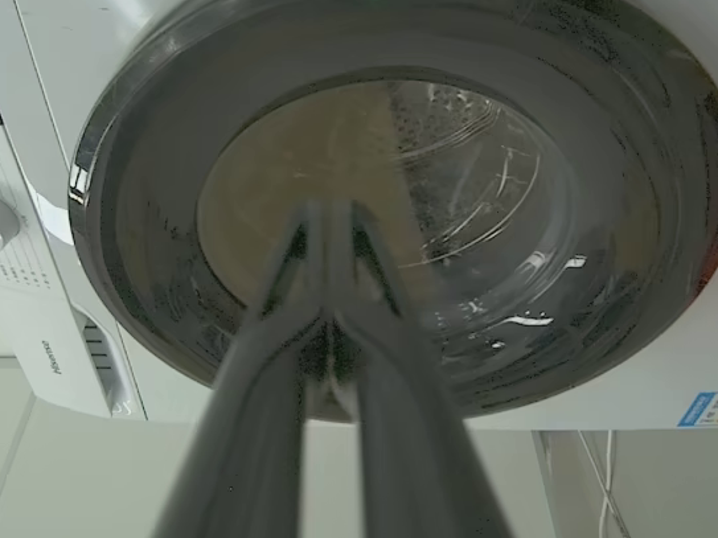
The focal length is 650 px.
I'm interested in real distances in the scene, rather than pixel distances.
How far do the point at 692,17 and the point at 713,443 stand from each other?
2.478 ft

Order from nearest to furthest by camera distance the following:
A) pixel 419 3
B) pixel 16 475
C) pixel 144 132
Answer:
pixel 419 3 → pixel 144 132 → pixel 16 475

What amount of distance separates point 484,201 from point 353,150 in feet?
0.423

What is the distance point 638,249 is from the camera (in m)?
0.501

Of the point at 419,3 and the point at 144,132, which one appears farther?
the point at 144,132

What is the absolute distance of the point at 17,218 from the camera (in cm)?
53.5

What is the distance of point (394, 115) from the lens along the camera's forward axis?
0.495 m

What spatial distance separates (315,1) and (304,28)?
19 mm

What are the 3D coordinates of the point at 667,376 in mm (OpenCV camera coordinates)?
(308, 105, 694)

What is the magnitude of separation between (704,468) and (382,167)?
0.768 m

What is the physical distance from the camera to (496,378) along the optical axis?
2.089ft

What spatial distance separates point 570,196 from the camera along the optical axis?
506 millimetres

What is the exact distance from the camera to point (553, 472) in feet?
4.922

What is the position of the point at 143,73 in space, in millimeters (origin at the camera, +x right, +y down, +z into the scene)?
(-129, -117, 372)

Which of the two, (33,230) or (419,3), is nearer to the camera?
(419,3)

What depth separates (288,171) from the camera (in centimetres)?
51.5

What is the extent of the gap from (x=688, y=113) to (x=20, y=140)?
46.5 centimetres

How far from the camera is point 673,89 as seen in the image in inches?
15.53

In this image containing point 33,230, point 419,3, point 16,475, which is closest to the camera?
point 419,3

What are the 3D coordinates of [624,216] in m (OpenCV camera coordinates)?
(0.190, -0.040, 0.481)

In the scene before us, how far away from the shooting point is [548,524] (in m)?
1.399

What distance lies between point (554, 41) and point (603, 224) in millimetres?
169

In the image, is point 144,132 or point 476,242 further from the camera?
point 476,242
